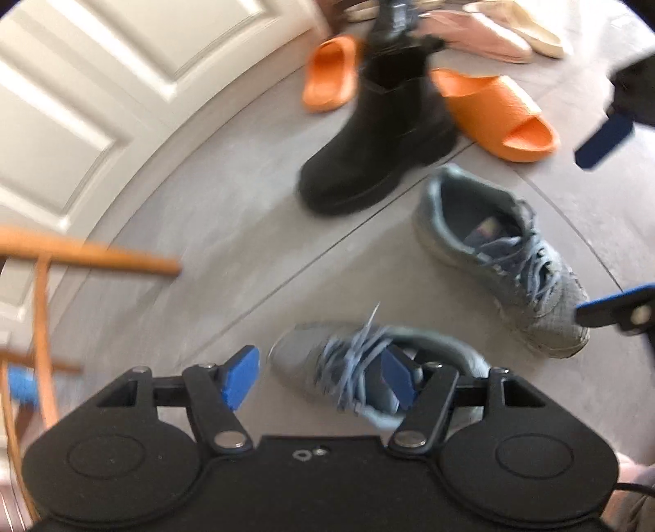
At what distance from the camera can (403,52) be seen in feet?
0.87

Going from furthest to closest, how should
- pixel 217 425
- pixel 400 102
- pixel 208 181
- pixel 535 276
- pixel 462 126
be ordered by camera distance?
pixel 208 181 → pixel 462 126 → pixel 400 102 → pixel 535 276 → pixel 217 425

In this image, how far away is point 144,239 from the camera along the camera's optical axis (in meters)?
0.59

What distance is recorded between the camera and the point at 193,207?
21.46 inches

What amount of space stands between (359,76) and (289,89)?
1.123 feet

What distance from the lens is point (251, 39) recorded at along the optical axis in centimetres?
44.7

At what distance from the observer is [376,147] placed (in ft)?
1.07

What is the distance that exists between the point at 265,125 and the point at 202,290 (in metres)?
0.33

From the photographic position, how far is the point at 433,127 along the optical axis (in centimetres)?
32.0

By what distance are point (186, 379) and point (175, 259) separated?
19.78 inches

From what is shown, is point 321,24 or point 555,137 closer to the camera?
point 555,137

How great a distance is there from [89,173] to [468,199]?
0.70m

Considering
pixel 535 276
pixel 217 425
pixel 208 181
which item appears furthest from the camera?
pixel 208 181

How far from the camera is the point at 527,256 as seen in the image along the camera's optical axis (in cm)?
21.4

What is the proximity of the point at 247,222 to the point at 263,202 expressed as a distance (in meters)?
0.04

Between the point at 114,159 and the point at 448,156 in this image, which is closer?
the point at 448,156

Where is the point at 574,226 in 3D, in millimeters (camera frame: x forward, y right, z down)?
(280, 306, -63)

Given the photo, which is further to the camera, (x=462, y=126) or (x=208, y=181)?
(x=208, y=181)

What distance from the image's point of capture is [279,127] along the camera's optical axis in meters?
0.52

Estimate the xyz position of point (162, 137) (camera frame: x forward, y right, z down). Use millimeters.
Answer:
(529, -342, -297)

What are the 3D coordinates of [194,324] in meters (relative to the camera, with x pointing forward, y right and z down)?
(0.457, -0.210, 0.074)

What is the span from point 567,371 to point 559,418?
0.28 m

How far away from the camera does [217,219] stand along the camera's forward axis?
0.50 m
